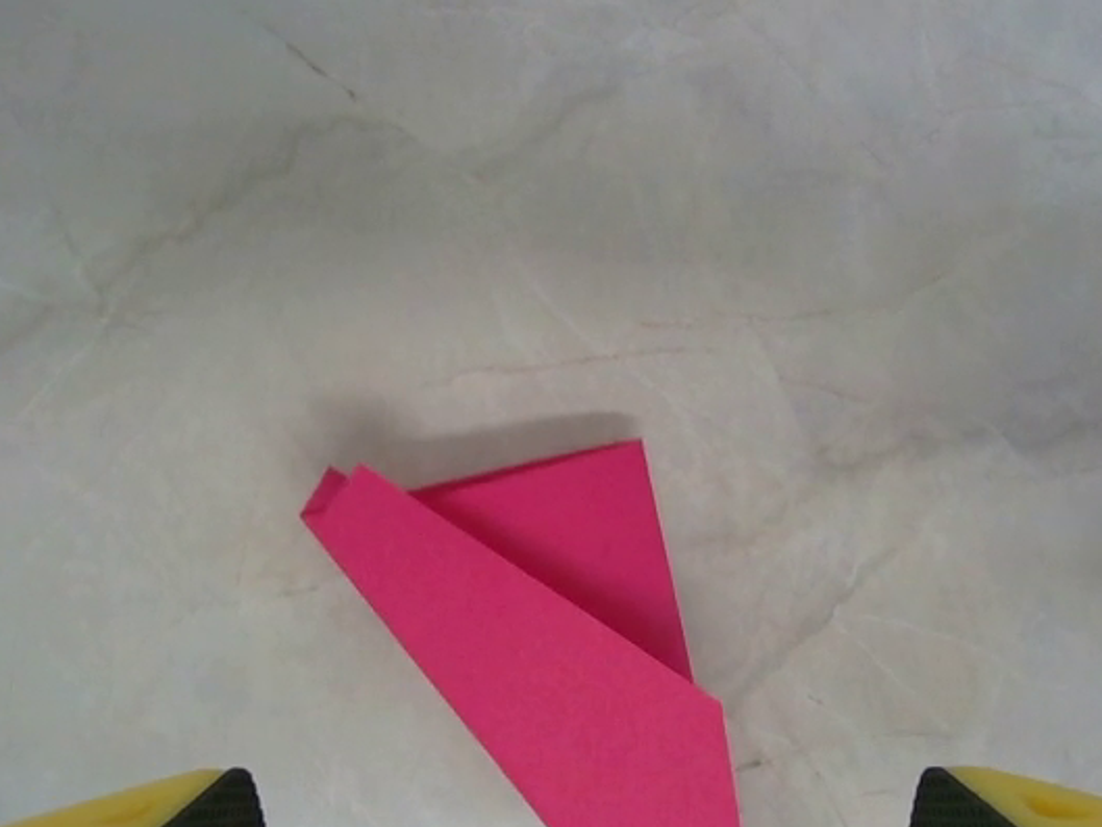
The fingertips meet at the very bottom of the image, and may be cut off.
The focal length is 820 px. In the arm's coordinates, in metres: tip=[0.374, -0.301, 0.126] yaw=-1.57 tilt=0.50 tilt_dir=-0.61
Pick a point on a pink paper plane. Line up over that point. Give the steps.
Pink paper plane: pixel (521, 582)
Where the gripper would land: (459, 647)
Error right in the picture ≈ 0.013 m
Error up in the picture ≈ 0.014 m
Picture right, in the arm's axes = (cos(yaw), sin(yaw)) = (cos(-1.57), sin(-1.57)) = (0.001, -1.000)
Picture up, in the arm's axes = (-sin(yaw), cos(yaw)) = (1.000, 0.001)
Move = error right × picture right + error up × picture up = 0.013 × (0.001, -1.000) + 0.014 × (1.000, 0.001) = (0.014, -0.013) m
Goal = tip + move = (0.374, -0.301) + (0.014, -0.013) = (0.388, -0.314) m
Length of the move = √(0.014² + (-0.013)²) = 0.019 m
Lined up before moving (within 0.02 m)? 0.019 < 0.02, so yes
